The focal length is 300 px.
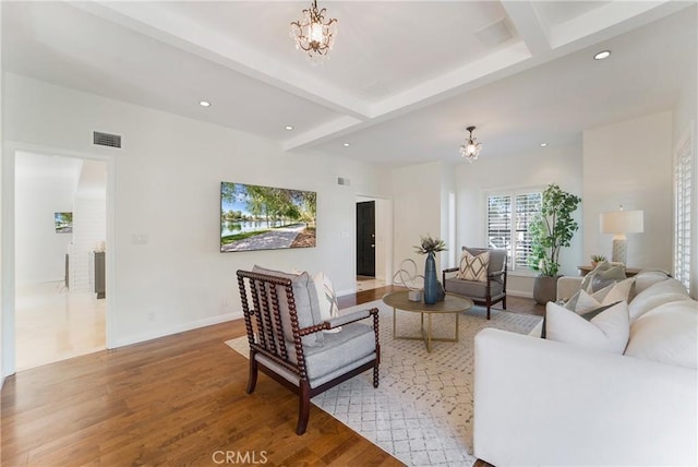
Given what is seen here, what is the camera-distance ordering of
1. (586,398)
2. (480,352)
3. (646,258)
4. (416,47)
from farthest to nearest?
1. (646,258)
2. (416,47)
3. (480,352)
4. (586,398)

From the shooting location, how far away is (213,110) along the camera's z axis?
12.0 feet

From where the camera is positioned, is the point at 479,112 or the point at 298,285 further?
the point at 479,112

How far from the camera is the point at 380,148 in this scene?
5.41m

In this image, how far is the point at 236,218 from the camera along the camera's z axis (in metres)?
4.32

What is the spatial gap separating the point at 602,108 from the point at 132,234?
5.79 meters

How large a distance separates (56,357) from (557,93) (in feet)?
19.4

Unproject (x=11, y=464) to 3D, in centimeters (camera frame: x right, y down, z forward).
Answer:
(-190, 130, 167)

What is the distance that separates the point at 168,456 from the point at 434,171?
6.07 m

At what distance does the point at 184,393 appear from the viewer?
94.0 inches

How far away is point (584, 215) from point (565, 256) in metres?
1.13

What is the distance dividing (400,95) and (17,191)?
10367 mm

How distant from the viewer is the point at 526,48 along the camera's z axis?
2322 millimetres

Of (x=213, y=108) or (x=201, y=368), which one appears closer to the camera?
(x=201, y=368)

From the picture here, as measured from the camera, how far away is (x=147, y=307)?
3588mm

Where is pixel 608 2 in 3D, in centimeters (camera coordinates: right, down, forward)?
(171, -153, 196)

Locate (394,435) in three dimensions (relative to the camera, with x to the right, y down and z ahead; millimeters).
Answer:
(285, 1273, 1867)

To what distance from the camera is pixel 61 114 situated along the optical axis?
3025mm

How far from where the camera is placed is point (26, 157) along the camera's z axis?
219 inches

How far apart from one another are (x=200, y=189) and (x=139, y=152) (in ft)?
2.58

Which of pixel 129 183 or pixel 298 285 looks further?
pixel 129 183

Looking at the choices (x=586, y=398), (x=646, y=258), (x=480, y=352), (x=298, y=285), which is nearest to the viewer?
(x=586, y=398)

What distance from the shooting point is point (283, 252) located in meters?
4.98
